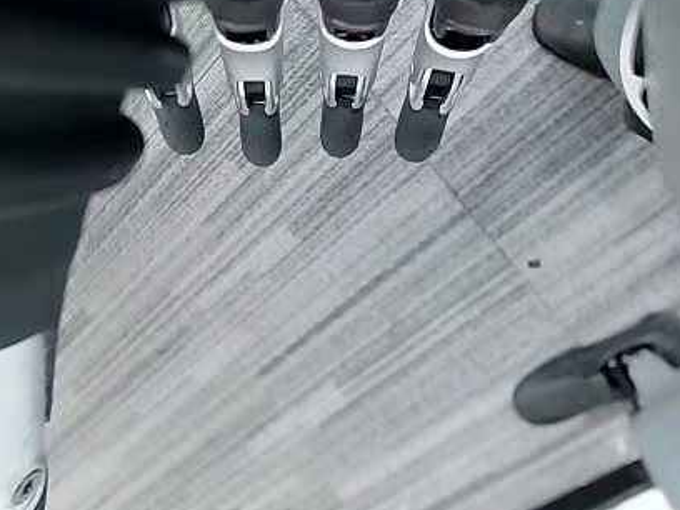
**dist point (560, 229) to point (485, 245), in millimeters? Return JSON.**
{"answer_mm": 73}

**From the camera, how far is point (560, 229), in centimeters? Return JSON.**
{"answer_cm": 60.9}

